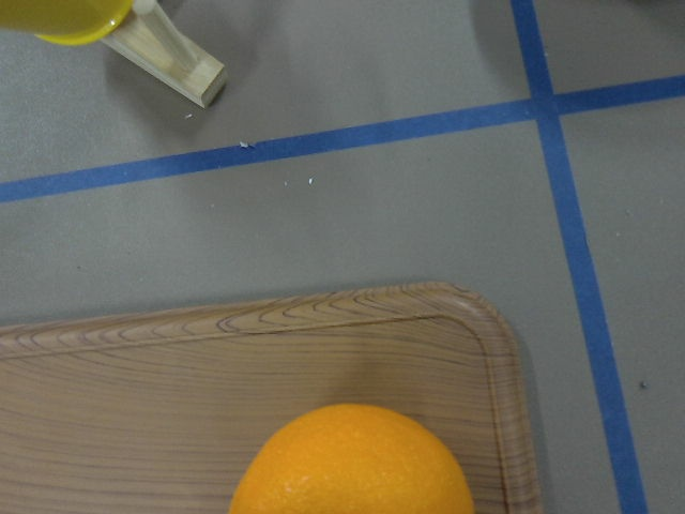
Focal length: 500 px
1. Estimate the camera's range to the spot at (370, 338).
196 millimeters
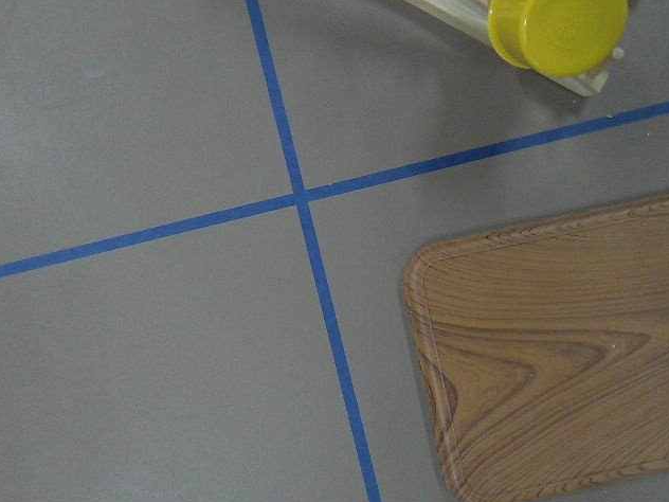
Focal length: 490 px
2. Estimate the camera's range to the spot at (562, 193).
406 millimeters
